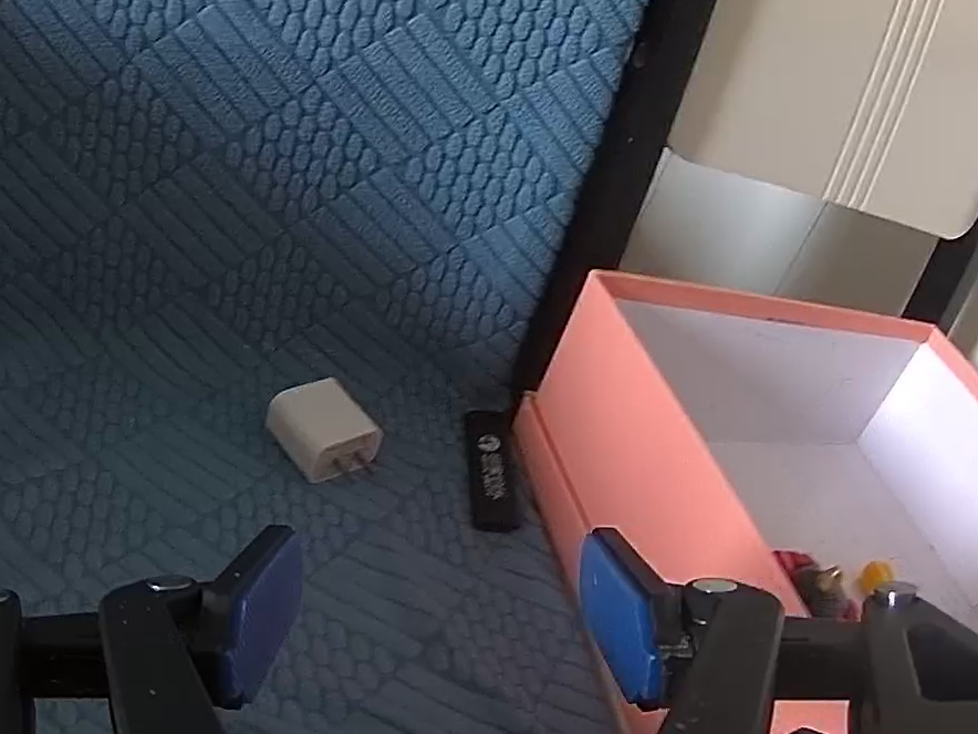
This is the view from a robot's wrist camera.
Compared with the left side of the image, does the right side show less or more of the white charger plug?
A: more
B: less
B
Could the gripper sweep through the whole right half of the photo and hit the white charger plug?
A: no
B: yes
A
